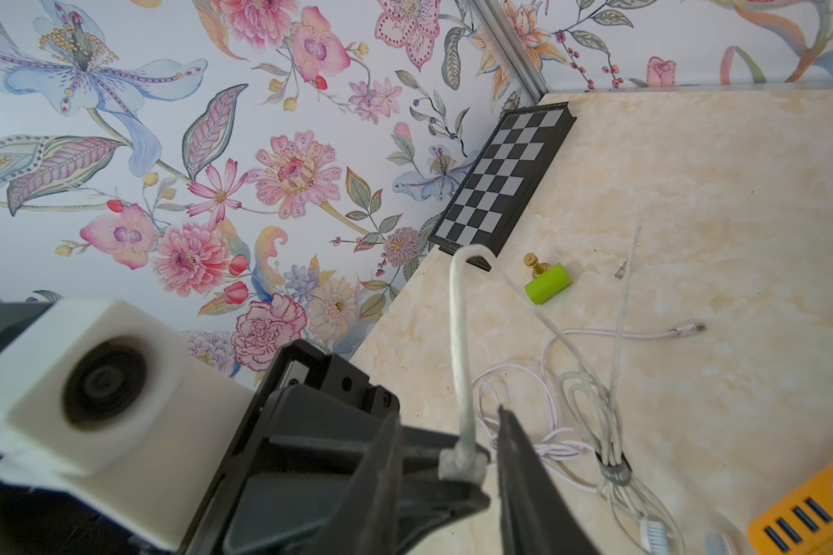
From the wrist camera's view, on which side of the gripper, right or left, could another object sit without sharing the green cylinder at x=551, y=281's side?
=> left
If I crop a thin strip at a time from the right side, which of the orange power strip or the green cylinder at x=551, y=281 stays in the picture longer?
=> the green cylinder
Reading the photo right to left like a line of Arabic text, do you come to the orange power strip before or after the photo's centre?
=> before
